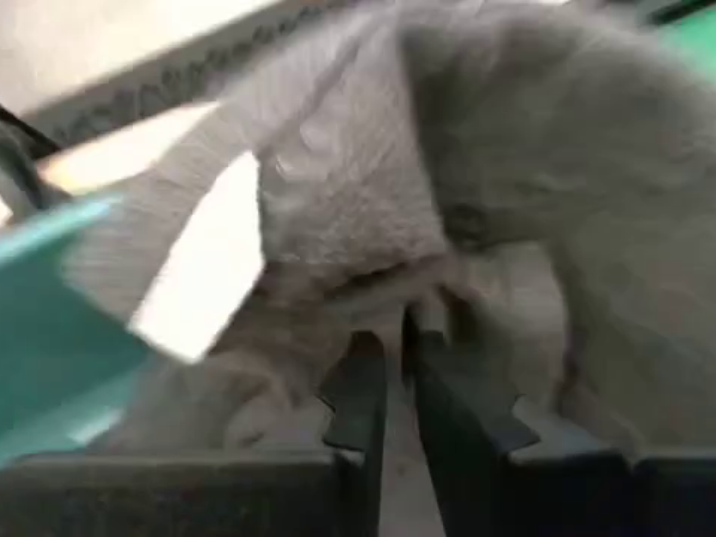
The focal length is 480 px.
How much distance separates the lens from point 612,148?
9.7 centimetres

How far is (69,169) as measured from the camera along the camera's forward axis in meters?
0.20

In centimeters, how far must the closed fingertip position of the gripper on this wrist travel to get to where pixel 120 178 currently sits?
14.6

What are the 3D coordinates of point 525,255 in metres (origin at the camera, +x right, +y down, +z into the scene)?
(0.040, -0.003, 0.115)

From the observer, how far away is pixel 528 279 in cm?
11.3

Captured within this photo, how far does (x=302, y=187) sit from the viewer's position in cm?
8.0

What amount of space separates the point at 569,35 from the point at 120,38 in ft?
4.40

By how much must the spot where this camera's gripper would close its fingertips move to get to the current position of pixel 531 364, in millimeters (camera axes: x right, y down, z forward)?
(31, 2, 2)

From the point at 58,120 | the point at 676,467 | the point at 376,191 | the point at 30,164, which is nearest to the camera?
the point at 676,467

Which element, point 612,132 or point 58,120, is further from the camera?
point 58,120

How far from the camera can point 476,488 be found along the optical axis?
2.59 inches

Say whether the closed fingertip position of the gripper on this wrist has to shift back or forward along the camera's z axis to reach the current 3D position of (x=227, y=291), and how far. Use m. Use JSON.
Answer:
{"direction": "back", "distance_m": 0.028}

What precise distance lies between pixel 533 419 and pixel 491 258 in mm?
55

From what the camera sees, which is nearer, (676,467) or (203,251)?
(676,467)

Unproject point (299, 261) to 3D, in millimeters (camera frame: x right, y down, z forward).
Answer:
(-10, -1, 86)

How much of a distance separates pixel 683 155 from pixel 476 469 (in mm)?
72

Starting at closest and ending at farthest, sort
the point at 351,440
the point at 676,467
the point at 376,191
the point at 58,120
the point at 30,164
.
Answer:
the point at 676,467, the point at 351,440, the point at 376,191, the point at 30,164, the point at 58,120

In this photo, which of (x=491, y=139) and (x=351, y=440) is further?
(x=491, y=139)

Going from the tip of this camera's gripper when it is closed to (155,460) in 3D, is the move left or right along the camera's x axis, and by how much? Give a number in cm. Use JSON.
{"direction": "left", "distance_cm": 2.4}

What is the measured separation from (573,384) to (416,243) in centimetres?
5.7

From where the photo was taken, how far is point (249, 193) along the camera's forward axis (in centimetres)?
7.9

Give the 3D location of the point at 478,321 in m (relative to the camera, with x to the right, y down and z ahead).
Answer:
(0.028, 0.012, 0.112)

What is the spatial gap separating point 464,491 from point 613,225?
68 mm

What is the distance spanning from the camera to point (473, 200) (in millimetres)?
110

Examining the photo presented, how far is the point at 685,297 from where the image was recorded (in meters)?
0.10

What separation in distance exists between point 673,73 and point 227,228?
83 millimetres

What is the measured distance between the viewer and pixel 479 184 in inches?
4.22
